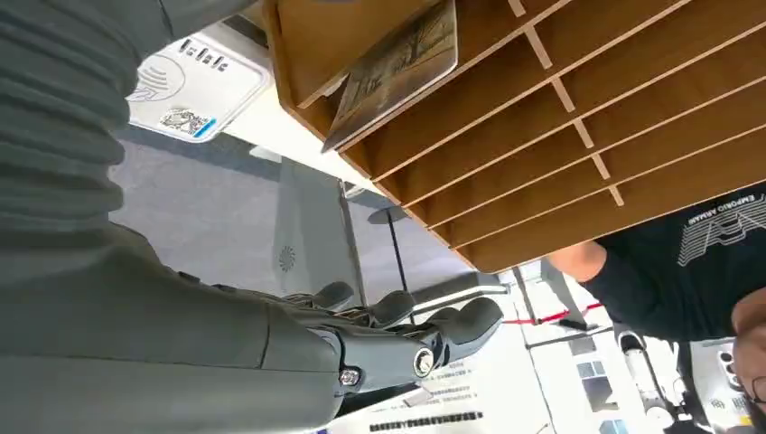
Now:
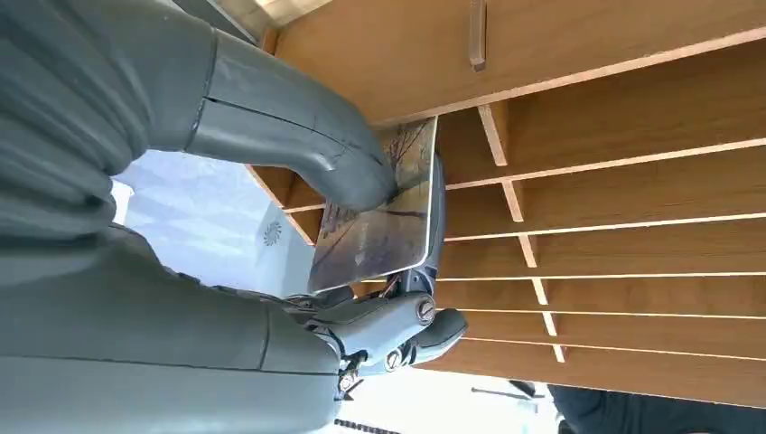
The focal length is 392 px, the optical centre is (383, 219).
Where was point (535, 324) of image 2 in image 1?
[575, 179]
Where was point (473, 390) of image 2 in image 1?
[527, 346]
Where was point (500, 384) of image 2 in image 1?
[552, 332]
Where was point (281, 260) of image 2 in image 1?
[305, 280]
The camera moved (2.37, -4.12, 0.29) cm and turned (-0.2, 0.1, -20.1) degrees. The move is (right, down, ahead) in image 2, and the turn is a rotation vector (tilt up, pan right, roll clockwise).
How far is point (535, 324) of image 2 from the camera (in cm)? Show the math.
In image 1: (575, 179)
Lens distortion: small
Corrected for the turn = (575, 179) rotated by (0.2, -0.1, 20.1) degrees = (576, 246)
Shift in y = 246 - 324 = -78 px
Pixels from centre = 246 - 219 = 27 px
Depth = (focal length * move down - pixels from centre * move ahead) / shift = (392 * (-4.12) - 27 * 0.29) / (-78) = (-1615.04 - 7.83) / (-78) = -1622.87 / (-78) = 20.8 cm
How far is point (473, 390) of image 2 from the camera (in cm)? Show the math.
In image 1: (527, 346)
Lens distortion: small
Corrected for the turn = (527, 346) rotated by (0.2, -0.1, 20.1) degrees = (474, 386)
Shift in y = 386 - 390 = -4 px, too small to triangulate
Estimated depth ~ 516.4 cm
